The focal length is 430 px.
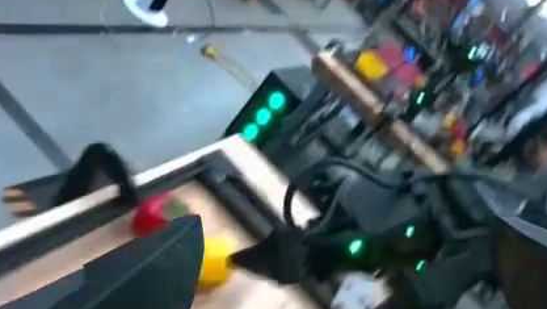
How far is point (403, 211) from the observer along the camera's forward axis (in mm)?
350

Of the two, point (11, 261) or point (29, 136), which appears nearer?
point (11, 261)

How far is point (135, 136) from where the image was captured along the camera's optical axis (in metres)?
1.97

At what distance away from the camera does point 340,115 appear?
2920 mm

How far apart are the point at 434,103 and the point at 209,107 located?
1.27 m

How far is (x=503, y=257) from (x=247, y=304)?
499 millimetres

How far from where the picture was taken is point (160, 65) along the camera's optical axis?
2524 mm

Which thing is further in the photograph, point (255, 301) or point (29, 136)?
point (29, 136)

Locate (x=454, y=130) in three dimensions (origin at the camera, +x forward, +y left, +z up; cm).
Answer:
(185.3, -81.8, 10.7)

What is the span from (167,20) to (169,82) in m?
0.71

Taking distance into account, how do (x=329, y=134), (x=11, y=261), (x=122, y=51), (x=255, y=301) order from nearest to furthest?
(x=11, y=261), (x=255, y=301), (x=122, y=51), (x=329, y=134)

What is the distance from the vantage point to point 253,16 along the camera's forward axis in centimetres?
404.9

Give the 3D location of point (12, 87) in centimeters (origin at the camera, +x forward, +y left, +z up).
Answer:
(175.5, 101.5, 26.1)

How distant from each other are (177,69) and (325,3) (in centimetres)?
311.8

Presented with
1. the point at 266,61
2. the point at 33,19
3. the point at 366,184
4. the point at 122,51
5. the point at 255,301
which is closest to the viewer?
the point at 366,184

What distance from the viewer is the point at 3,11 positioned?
2047 mm

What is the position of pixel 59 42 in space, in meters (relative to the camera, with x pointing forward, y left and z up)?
(2.123, 1.011, 0.530)

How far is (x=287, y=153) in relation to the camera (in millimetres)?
2501

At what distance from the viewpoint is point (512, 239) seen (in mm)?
91

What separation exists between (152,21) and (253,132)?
1.10 metres

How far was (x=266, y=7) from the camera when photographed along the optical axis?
4.57 metres

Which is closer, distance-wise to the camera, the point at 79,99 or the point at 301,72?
the point at 79,99

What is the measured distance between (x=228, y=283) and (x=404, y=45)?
2519mm
